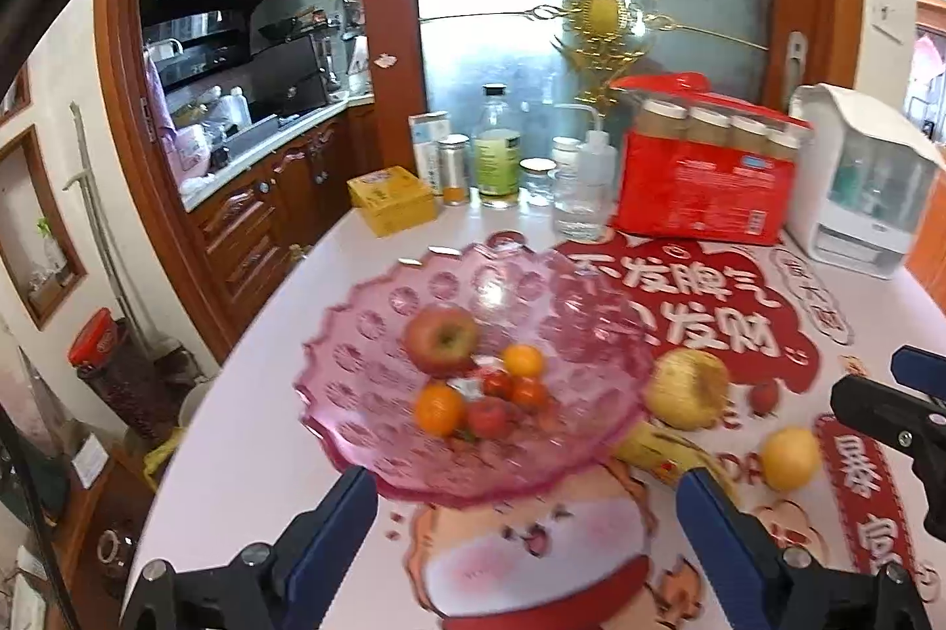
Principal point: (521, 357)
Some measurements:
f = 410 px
1. Give three numbers, x, y, z, in millimetres: the position of the red apple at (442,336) relative to the camera, with axes x right, y down, z forward.
(-65, -21, 326)
